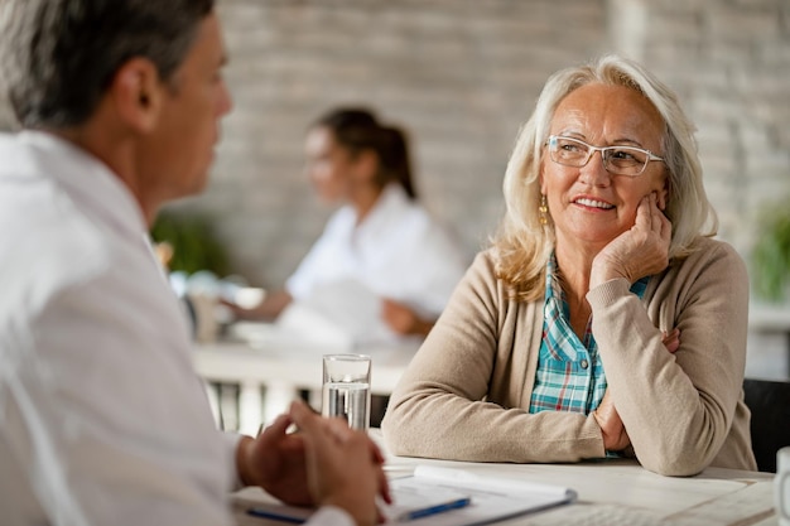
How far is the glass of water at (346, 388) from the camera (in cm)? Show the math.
Edge pixels: (354, 354), (353, 429)
True span across the view ≈ 8.1 cm
Span in the image = √((354 − 353)² + (429 − 354)²) = 75 px
Focal length ≈ 1970 px
Depth = focal length × true span ÷ span in the image = 1970 × 8.1 ÷ 75 = 212.8 cm
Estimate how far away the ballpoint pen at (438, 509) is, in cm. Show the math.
Edge pixels: (397, 518), (470, 500)
True span across the view ≈ 7.3 cm
Span in the image = √((470 − 397)² + (518 − 500)²) = 75 px
Depth = focal length × true span ÷ span in the image = 1970 × 7.3 ÷ 75 = 191.7 cm
